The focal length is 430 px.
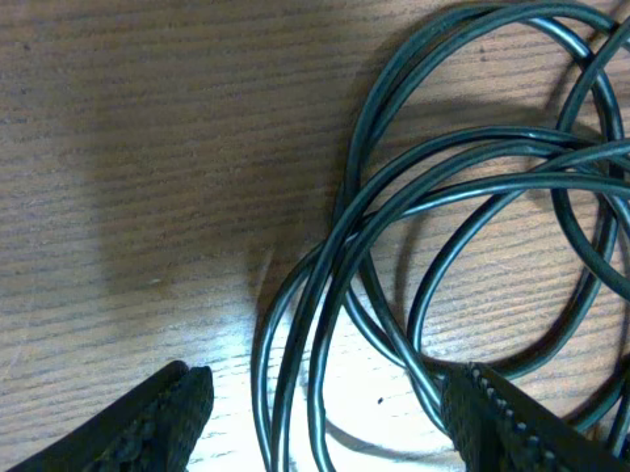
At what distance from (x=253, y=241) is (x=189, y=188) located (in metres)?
0.023

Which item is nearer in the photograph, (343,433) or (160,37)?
(160,37)

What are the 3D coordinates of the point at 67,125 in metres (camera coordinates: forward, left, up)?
(0.112, 0.064, 0.029)

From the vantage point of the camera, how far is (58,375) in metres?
0.121

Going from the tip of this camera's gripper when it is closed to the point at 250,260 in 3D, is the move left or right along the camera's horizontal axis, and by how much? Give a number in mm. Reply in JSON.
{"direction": "left", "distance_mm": 21}

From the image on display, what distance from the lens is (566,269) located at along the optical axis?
0.142 m

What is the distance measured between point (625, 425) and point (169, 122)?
18.3cm

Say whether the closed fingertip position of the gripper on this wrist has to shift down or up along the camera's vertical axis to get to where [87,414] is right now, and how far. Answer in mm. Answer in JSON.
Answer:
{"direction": "down", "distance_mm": 17}

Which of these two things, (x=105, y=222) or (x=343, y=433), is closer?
(x=105, y=222)

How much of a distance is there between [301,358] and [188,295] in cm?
3.7

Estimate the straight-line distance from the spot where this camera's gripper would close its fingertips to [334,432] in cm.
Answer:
5.1

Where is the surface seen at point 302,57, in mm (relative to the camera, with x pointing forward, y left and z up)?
(119, 3, 50)

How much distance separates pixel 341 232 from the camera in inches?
4.59

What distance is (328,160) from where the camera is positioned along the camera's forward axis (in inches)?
4.89

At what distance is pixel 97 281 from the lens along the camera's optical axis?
0.390 ft

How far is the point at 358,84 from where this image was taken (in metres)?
0.122

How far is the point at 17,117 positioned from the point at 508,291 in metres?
0.152

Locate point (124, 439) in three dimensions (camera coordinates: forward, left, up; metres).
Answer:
(0.063, 0.028, -0.030)

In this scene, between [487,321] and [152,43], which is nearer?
[152,43]

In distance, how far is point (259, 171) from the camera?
12.2 cm

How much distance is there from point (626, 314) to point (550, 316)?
0.105 ft

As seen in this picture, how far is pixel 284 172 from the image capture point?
12.3 centimetres

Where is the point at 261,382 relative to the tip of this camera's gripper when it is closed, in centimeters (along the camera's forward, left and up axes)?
(3.2, 1.8, -1.0)

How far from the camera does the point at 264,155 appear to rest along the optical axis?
121 mm

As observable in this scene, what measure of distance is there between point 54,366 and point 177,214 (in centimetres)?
5.5
